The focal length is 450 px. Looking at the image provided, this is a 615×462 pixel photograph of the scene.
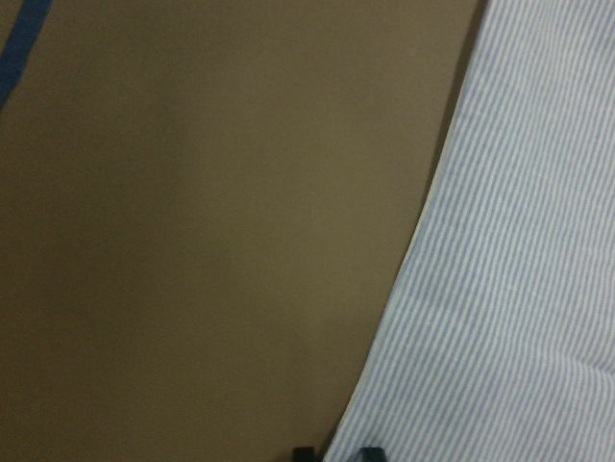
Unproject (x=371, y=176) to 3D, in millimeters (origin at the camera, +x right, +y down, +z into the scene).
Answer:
(22, -20, 159)

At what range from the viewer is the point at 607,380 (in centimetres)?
15.7

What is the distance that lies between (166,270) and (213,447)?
0.195 feet

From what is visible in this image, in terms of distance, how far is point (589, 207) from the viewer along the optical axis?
16.3 cm

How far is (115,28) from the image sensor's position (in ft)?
0.516

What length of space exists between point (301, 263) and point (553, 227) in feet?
0.300

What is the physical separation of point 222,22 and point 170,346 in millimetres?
115

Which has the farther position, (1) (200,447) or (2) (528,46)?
(2) (528,46)

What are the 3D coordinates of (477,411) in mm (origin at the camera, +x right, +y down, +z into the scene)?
(56, 59, 149)

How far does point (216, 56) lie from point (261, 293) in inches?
3.35

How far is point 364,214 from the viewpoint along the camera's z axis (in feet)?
0.515

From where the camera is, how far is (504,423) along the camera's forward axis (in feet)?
0.493

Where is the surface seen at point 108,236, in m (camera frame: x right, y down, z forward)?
(-0.067, 0.001, 0.150)

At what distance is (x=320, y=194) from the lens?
15.7 cm

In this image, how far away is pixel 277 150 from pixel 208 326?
0.212 feet

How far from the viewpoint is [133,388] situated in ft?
0.478

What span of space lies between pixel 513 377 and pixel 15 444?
0.165 metres

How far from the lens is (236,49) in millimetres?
160

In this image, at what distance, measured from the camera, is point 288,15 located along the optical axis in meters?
0.163
